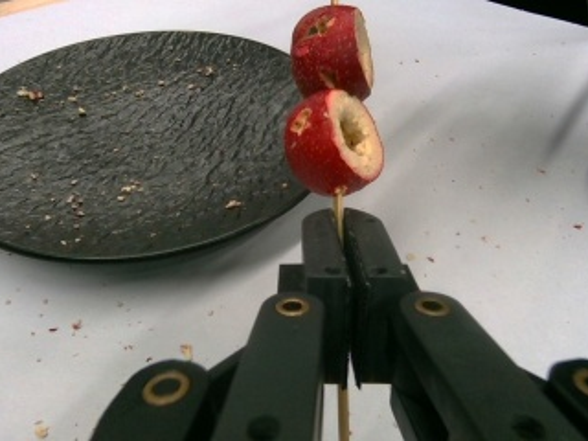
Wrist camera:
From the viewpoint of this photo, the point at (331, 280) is 7.7 centimetres away.
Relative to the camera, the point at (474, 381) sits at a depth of 5.2 centimetres.
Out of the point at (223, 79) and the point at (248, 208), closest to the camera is the point at (248, 208).
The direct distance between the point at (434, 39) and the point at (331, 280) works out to 35.2 centimetres.
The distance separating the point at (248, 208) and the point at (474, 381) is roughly 13.7 centimetres.
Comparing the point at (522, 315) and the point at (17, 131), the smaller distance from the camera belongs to the point at (522, 315).
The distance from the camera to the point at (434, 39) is 35.7 centimetres.
